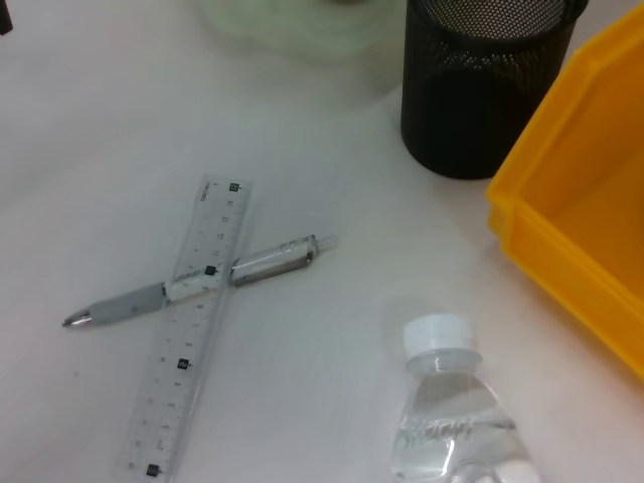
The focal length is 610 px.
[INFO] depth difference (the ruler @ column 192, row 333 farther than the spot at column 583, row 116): 2.3 inches
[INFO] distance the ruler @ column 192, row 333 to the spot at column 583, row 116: 8.3 inches
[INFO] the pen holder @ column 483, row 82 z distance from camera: 11.3 inches
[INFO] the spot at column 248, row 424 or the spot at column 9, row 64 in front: the spot at column 248, row 424
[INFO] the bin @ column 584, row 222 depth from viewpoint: 12.9 inches
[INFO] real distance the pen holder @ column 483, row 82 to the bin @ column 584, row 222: 3.9 inches
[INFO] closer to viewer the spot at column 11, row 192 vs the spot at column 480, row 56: the spot at column 480, row 56
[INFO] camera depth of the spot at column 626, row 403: 11.2 inches
